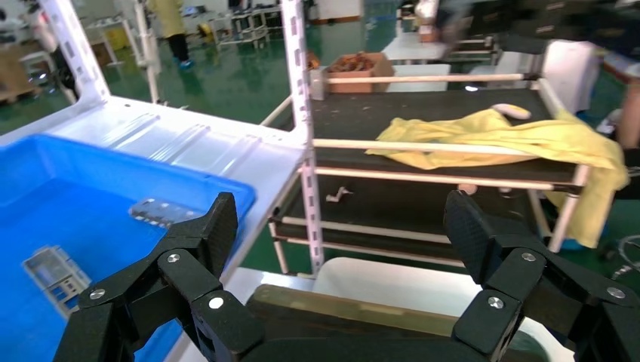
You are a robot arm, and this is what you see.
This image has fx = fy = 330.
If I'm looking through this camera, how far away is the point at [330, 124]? About 53.8 in.
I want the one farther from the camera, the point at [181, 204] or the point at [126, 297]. That's the point at [181, 204].
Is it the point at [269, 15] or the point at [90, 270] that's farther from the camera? It's the point at [269, 15].
